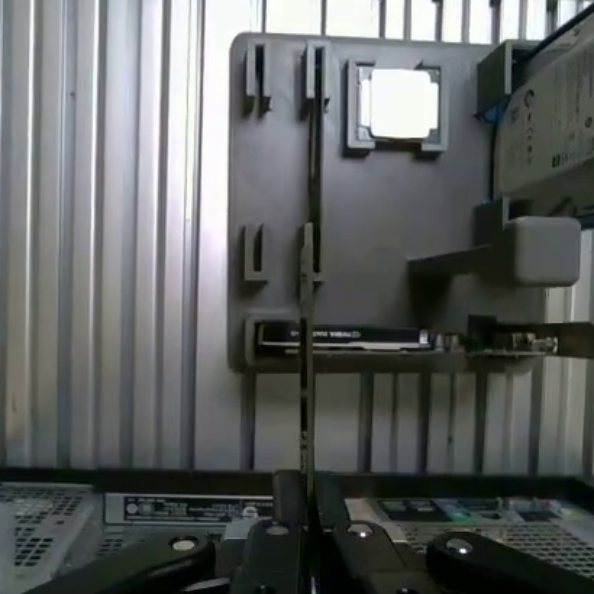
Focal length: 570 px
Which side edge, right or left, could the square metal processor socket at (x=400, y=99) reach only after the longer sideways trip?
Left
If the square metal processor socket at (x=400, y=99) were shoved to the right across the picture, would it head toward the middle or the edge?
The edge
